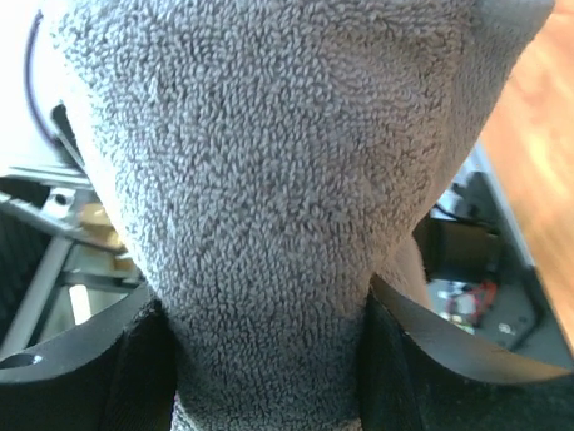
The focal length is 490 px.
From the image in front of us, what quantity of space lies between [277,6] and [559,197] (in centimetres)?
42.2

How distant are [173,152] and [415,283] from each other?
80mm

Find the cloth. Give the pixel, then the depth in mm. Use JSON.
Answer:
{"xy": [277, 192], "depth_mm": 82}

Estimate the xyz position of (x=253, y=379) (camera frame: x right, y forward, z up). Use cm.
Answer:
(-0.7, 9.9, -3.3)

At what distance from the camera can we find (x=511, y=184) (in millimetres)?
497

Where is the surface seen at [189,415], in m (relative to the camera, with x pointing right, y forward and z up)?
(-0.022, 0.108, -0.044)

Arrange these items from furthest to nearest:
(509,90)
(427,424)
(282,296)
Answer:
1. (509,90)
2. (282,296)
3. (427,424)

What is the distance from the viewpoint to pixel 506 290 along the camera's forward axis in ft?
1.523

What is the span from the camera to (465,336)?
8.8 cm

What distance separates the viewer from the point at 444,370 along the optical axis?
0.065m

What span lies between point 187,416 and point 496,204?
47.3 cm

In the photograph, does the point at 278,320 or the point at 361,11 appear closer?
the point at 361,11

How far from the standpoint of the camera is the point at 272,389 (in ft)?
0.326

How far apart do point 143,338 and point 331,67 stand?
0.194 feet

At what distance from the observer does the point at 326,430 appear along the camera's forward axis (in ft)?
0.350

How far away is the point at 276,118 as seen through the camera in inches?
3.02

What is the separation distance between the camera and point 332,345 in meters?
0.098

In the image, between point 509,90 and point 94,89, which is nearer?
point 94,89
